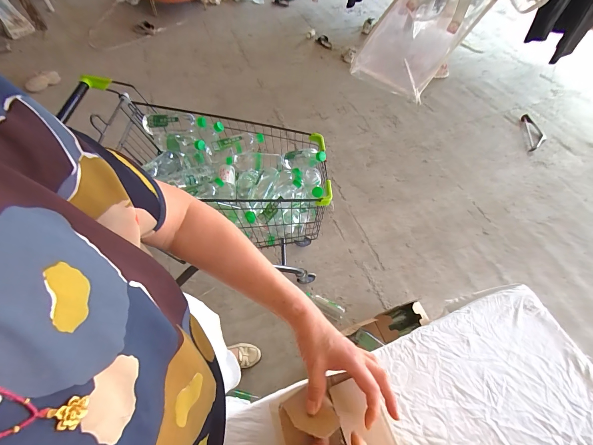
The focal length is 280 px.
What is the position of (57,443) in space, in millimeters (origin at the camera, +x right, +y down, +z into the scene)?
(-136, 126, 160)

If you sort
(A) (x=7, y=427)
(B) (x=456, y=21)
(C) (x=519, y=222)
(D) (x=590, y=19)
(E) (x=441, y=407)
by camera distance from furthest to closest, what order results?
(C) (x=519, y=222), (D) (x=590, y=19), (B) (x=456, y=21), (E) (x=441, y=407), (A) (x=7, y=427)

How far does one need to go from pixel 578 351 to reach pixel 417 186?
1.316m

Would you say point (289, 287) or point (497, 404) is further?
point (497, 404)

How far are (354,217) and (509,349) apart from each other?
112.5 centimetres

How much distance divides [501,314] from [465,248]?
105.3 centimetres

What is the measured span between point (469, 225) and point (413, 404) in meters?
1.458

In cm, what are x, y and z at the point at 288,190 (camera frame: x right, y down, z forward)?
(-2.7, -11.0, 93.2)

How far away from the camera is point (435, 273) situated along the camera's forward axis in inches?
59.16

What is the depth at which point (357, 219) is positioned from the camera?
5.553 ft

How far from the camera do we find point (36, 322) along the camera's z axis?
156mm

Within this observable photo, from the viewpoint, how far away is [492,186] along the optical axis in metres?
1.845

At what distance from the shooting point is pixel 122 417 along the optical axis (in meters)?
0.200

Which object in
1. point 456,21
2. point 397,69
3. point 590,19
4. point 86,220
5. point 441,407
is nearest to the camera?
point 86,220

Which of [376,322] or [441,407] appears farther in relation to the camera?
[376,322]

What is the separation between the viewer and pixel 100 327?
0.628 feet

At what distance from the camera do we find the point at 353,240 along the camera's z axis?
1.626 m

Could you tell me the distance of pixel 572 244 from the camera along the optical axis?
1.698 meters

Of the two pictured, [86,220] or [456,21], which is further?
[456,21]

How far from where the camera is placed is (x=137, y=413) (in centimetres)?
21.6

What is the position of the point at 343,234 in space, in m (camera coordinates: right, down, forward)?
(0.279, 0.067, 1.648)

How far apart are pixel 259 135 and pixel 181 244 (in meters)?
0.713

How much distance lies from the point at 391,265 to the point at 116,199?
4.861ft
